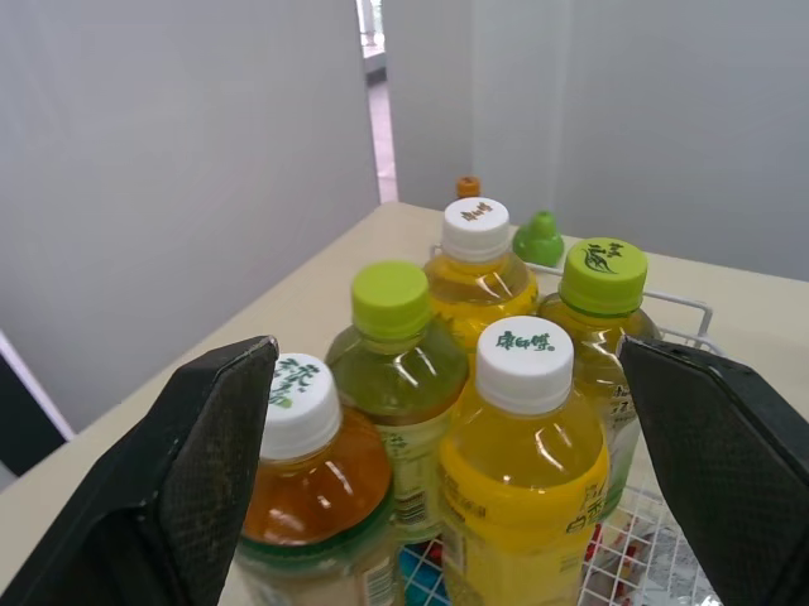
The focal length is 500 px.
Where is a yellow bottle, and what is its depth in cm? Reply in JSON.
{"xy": [526, 460], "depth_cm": 15.6}
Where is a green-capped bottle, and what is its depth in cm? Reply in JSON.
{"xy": [597, 302], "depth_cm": 18.5}
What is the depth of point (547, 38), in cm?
85.2
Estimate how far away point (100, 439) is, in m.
0.52
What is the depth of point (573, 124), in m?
0.91
